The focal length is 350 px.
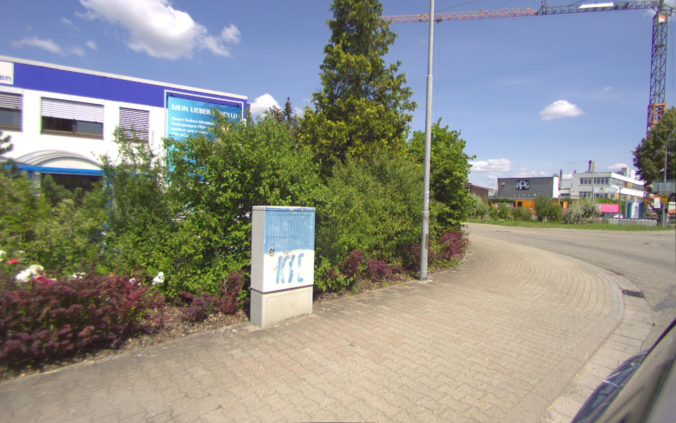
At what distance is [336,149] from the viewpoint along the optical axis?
10899mm

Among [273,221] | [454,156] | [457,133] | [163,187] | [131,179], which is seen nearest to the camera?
[273,221]

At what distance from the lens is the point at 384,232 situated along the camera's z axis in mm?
7201

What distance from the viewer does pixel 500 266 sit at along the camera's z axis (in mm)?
7835

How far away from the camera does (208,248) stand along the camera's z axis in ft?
17.1

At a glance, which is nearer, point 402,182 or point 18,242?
point 18,242

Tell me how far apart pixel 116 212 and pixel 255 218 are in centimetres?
311

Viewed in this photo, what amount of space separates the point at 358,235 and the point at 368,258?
77 cm

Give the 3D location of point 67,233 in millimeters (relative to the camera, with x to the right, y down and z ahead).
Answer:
(-4579, 438, 6010)

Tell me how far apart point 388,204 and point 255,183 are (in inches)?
120

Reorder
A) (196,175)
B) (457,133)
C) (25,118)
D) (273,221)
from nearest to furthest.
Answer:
(273,221) → (196,175) → (457,133) → (25,118)

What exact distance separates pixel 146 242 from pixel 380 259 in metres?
4.26

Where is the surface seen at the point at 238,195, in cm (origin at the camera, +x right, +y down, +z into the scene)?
(-137, -16, 504)

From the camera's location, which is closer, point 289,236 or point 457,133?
point 289,236

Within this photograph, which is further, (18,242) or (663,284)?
(663,284)

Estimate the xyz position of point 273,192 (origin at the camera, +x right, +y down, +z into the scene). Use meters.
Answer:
(-0.90, -0.21, 5.27)

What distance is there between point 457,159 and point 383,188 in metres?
3.33

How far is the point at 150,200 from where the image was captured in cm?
608

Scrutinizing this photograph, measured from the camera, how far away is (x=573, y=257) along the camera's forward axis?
32.1 feet

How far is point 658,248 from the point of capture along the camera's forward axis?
1204 cm

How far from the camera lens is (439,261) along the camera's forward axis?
26.1 feet

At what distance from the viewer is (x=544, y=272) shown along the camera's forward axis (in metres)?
7.44

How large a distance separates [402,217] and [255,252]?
3458 millimetres
